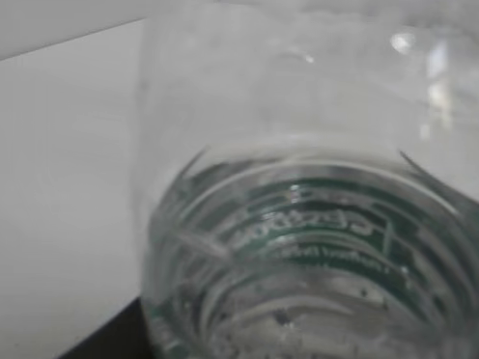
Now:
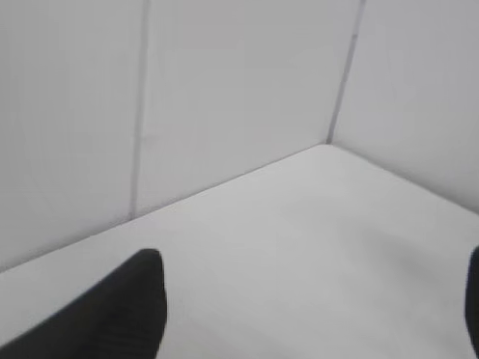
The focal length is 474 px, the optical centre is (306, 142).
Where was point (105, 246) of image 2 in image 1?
out of view
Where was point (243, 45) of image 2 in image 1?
out of view
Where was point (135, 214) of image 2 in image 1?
out of view
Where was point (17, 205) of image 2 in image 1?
out of view
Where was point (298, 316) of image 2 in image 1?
[190, 107]
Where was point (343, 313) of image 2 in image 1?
[246, 97]
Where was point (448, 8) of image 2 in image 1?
out of view
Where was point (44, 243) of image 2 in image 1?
out of view
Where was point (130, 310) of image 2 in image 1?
on the gripper
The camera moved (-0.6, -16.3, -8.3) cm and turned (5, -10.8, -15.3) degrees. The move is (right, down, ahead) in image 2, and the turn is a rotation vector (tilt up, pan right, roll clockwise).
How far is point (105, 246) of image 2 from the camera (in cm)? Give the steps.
In image 1: out of view, so can't triangulate
Estimated depth: about 44.6 cm
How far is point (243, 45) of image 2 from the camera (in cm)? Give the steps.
In image 1: out of view, so can't triangulate
Estimated depth: about 53.4 cm
